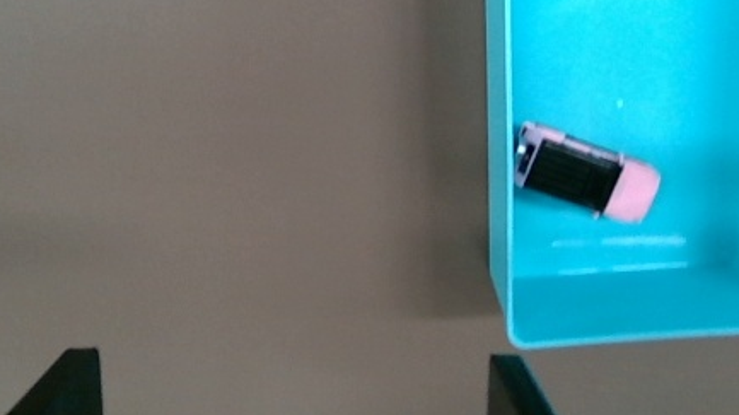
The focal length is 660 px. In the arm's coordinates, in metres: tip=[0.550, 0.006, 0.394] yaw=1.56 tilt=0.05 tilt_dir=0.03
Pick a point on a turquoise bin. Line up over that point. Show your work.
Turquoise bin: at (497, 127)
Going straight down, the gripper lands at: (325, 120)
Offset right in the picture ≈ 0.132 m
Offset up in the picture ≈ 0.002 m
Picture right, in the arm's axes = (cos(yaw), sin(yaw)) = (cos(1.56), sin(1.56)) = (0.011, 1.000)
Picture up, in the arm's axes = (-sin(yaw), cos(yaw)) = (-1.000, 0.011)
Move = offset right · picture right + offset up · picture up = 0.132 · (0.011, 1.000) + 0.002 · (-1.000, 0.011) = (-0.001, 0.132) m
New position = tip + move = (0.550, 0.006) + (-0.001, 0.132) = (0.549, 0.138) m
Distance to move = √((-0.001)² + 0.132²) = 0.132 m
Lined up before the move (within 0.02 m)? 0.132 ≥ 0.02, so no
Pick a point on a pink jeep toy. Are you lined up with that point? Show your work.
Pink jeep toy: at (587, 173)
Going straight down, the gripper lands at: (325, 120)
Offset right in the picture ≈ 0.205 m
Offset up in the picture ≈ -0.037 m
Picture right, in the arm's axes = (cos(yaw), sin(yaw)) = (cos(1.56), sin(1.56)) = (0.011, 1.000)
Picture up, in the arm's axes = (-sin(yaw), cos(yaw)) = (-1.000, 0.011)
Move = offset right · picture right + offset up · picture up = 0.205 · (0.011, 1.000) + (-0.037) · (-1.000, 0.011) = (0.039, 0.205) m
New position = tip + move = (0.550, 0.006) + (0.039, 0.205) = (0.589, 0.211) m
Distance to move = √(0.039² + 0.205²) = 0.209 m
Lined up (within 0.02 m)? 0.209 ≥ 0.02, so no
